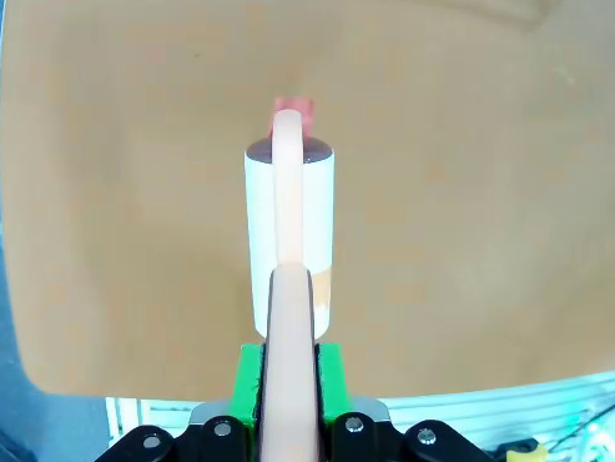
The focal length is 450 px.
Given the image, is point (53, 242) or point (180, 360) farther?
point (180, 360)

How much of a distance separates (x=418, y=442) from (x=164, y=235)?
1.122ft

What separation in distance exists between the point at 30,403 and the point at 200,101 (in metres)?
1.466

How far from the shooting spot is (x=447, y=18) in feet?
1.280

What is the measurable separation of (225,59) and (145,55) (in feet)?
0.231

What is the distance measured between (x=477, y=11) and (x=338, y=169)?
0.215 meters

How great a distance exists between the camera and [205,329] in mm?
425

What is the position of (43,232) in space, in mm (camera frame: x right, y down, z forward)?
(-250, 0, 379)

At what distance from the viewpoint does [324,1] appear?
37.0 centimetres

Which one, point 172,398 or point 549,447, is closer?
point 172,398

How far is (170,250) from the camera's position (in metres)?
0.402

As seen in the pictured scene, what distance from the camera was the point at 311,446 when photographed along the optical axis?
0.104 meters

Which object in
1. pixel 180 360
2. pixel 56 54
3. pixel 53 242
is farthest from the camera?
pixel 180 360

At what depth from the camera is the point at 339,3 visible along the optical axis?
373 mm

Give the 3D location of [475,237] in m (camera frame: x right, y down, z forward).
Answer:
(0.175, 0.006, 0.449)

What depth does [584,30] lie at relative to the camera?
414 mm

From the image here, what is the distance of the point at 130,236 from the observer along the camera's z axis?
1.289 ft
